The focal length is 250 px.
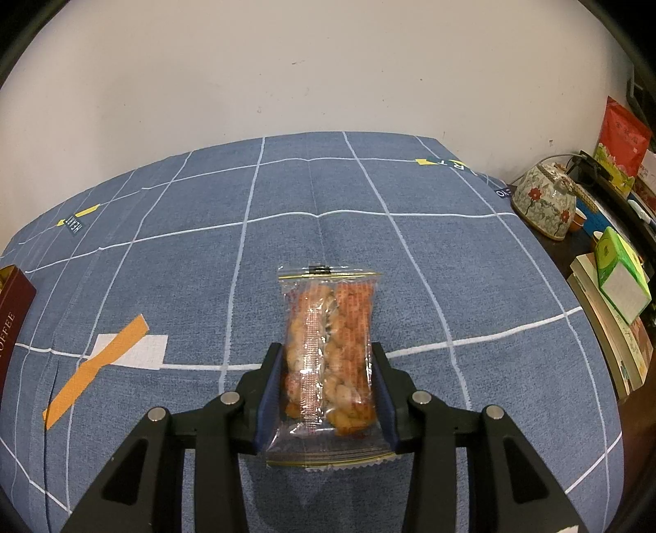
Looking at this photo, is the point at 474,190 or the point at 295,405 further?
the point at 474,190

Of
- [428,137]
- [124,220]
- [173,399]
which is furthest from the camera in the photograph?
[428,137]

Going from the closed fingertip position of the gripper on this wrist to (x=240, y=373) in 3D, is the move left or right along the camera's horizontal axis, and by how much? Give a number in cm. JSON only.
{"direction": "left", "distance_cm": 4.4}

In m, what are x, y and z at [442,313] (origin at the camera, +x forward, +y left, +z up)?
(0.142, -0.073, -0.018)

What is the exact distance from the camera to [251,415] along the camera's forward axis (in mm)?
67

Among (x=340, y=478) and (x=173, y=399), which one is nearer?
(x=340, y=478)

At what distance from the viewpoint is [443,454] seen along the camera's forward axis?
0.159ft

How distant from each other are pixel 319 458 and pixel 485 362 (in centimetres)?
10.5

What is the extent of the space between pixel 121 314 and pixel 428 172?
34.1 cm

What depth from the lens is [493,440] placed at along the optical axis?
0.159ft

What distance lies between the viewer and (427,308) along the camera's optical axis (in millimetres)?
144

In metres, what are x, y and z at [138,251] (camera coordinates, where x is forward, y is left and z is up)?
(0.185, 0.170, 0.029)

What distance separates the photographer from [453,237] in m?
0.188

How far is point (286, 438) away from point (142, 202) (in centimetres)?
31.3

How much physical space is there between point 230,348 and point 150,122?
420 millimetres

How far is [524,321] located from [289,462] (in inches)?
6.62

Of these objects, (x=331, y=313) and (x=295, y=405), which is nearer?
(x=295, y=405)

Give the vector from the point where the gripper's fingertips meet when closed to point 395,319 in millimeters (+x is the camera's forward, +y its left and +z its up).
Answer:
(11, -40, 16)

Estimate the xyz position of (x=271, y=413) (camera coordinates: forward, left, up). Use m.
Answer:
(0.077, 0.018, -0.044)

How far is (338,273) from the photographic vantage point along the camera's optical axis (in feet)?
0.428

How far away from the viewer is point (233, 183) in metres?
0.251

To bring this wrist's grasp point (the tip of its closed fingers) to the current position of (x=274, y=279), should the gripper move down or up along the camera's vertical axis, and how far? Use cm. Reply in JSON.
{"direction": "up", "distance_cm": 3.9}

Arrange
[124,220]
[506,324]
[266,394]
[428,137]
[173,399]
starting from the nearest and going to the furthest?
[266,394], [173,399], [506,324], [124,220], [428,137]

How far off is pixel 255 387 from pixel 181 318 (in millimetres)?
91

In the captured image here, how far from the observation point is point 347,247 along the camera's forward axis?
0.179 m

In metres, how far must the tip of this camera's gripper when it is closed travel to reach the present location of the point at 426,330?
0.059

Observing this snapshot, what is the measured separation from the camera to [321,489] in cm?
8.3
